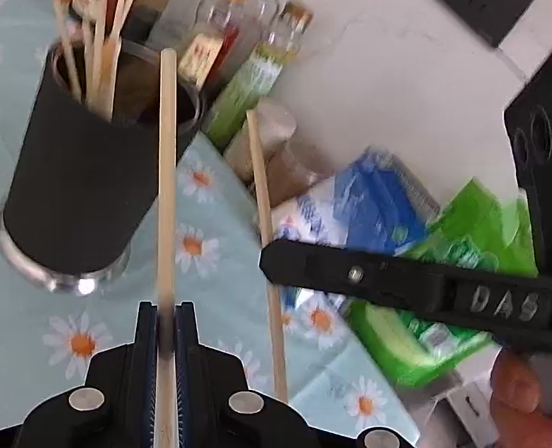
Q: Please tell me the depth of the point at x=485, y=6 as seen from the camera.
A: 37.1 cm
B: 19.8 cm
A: A
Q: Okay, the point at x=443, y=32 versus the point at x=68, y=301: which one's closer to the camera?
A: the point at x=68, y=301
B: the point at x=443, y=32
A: A
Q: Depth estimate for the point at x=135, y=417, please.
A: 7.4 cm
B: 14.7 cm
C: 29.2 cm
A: A
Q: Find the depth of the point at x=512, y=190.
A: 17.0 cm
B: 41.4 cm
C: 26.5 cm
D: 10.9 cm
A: B
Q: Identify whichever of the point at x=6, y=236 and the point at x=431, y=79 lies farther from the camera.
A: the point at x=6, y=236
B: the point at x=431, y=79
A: B
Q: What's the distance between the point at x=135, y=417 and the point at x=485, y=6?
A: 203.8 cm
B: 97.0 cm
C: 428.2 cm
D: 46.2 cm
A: D
